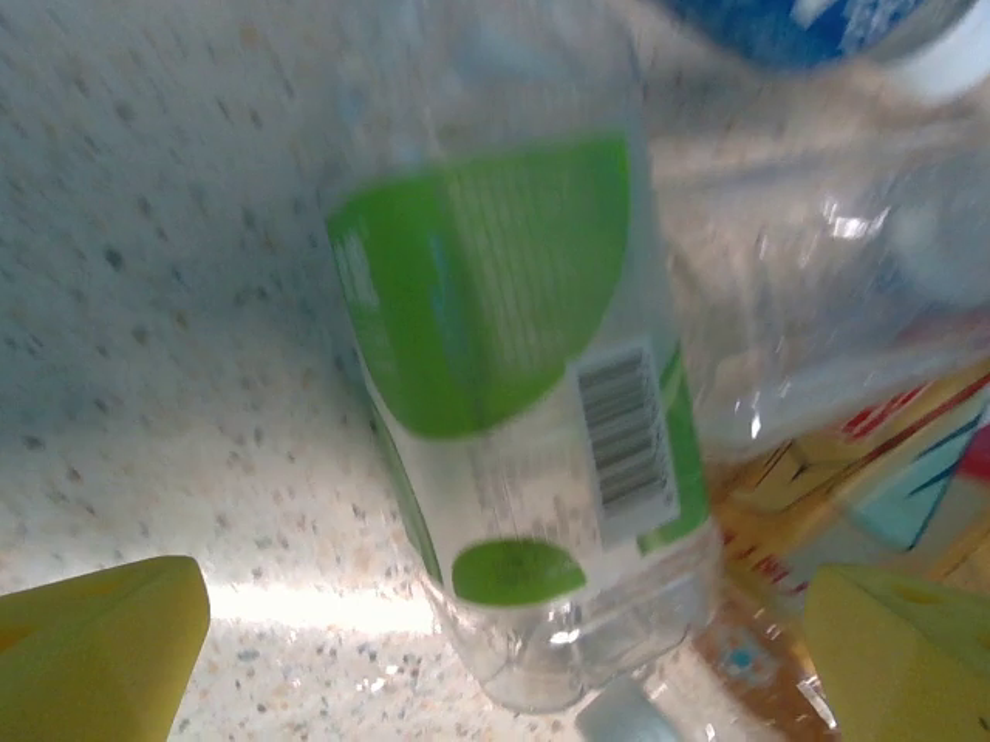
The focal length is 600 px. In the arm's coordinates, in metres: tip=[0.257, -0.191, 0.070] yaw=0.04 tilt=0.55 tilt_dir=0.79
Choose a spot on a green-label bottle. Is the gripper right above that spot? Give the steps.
Green-label bottle: pixel (511, 418)
Spot straight below the gripper: (483, 570)
Gap right in the picture ≈ 0.003 m
Gap up in the picture ≈ 0.026 m
Picture right, in the arm's axes = (cos(yaw), sin(yaw)) = (cos(0.04), sin(0.04)) = (0.999, 0.040)
Picture up, in the arm's axes = (-sin(yaw), cos(yaw)) = (-0.040, 0.999)
Move = gap right · picture right + gap up · picture up = 0.003 · (0.999, 0.040) + 0.026 · (-0.040, 0.999) = (0.002, 0.026) m
Goal = tip + move = (0.257, -0.191) + (0.002, 0.026) = (0.259, -0.165) m
Length of the move = √(0.002² + 0.026²) = 0.026 m
Lined up (within 0.02 m)? 0.026 ≥ 0.02, so no
